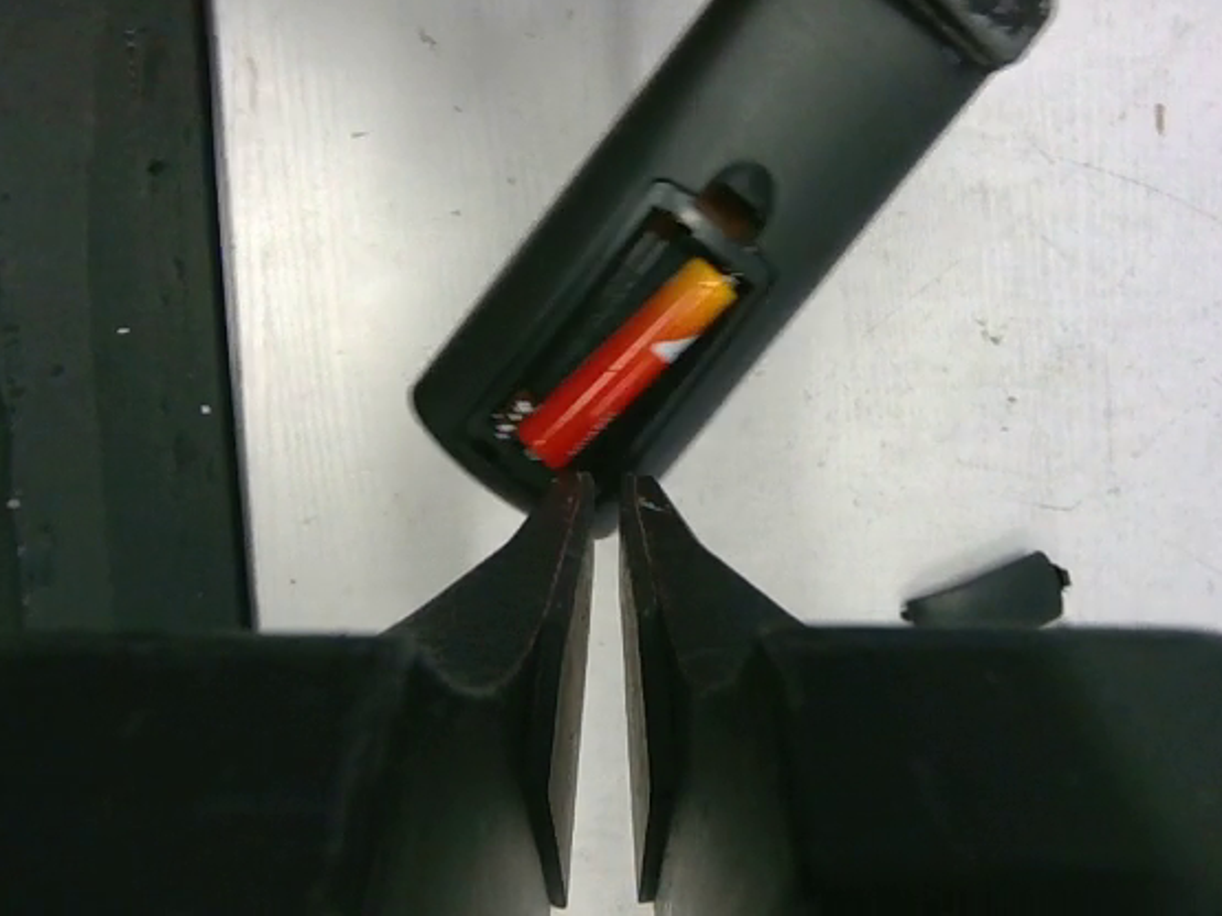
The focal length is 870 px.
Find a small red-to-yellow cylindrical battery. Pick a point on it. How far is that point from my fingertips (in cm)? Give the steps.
Where the fingertips would meet: pixel (603, 494), depth ≈ 14.9 cm
Small red-to-yellow cylindrical battery: pixel (641, 349), depth ≈ 14.4 cm
Forward = object depth - fingertip depth = 14.4 - 14.9 = -0.5 cm
Right of the fingertips ≈ 0.6 cm
Down from the fingertips ≈ -2.5 cm
Distance = √(forward² + right² + down²) = √((-0.5)² + 0.6² + (-2.5)²) = 2.6 cm
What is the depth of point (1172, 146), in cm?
33.7
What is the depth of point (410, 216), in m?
0.283
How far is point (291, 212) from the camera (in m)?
0.277
